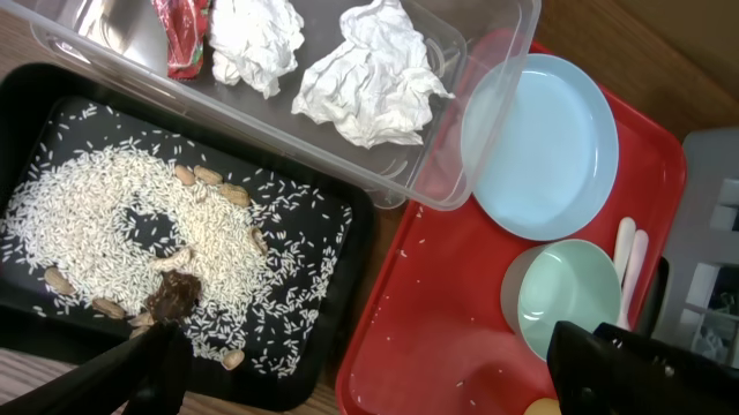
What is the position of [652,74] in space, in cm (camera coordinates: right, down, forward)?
(33.8, -16.0, 44.2)

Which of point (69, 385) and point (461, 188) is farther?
point (461, 188)

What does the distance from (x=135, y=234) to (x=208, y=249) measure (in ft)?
0.184

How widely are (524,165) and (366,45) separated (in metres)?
0.199

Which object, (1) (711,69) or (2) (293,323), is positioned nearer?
(2) (293,323)

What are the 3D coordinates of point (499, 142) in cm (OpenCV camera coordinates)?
(13.0, -6.7, 37.7)

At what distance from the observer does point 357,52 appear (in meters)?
0.330

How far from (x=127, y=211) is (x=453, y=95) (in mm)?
293

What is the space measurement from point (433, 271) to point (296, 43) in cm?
24.1

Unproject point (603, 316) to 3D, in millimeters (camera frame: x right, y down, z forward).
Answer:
(238, 110, 379)

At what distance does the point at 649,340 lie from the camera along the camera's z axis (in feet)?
0.847

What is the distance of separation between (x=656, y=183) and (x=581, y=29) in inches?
7.85

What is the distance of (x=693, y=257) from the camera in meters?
0.393

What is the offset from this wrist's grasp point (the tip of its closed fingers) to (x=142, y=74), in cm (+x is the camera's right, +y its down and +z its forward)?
(-13.2, -11.2, 12.2)

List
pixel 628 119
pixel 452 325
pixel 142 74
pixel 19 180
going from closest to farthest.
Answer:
pixel 142 74 → pixel 19 180 → pixel 452 325 → pixel 628 119

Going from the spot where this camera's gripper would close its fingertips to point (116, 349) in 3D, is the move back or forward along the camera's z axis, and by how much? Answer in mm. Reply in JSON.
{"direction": "back", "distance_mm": 21}

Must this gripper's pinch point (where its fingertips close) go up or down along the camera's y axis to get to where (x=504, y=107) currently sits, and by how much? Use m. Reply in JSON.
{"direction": "up", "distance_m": 0.105}

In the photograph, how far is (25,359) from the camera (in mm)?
276

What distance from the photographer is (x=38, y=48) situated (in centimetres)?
28.1

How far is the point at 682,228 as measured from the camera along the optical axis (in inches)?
16.24

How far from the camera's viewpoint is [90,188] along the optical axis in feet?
0.943

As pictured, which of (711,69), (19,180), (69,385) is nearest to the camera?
(69,385)

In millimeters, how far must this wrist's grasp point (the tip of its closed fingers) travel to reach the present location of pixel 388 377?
282

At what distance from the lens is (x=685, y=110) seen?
1.495ft

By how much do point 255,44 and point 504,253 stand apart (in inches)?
11.83

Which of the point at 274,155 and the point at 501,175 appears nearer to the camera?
the point at 274,155

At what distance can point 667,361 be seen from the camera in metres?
0.244
